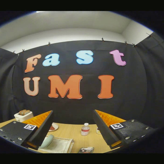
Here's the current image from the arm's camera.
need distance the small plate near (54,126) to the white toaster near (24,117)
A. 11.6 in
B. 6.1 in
A.
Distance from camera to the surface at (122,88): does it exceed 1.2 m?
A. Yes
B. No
B.
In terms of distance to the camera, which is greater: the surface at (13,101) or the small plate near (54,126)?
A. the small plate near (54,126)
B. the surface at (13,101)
B.
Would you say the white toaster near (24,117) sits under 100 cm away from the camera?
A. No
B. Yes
B.
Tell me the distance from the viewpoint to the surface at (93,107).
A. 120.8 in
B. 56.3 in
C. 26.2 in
C.
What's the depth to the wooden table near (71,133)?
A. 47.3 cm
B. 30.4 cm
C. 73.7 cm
A.
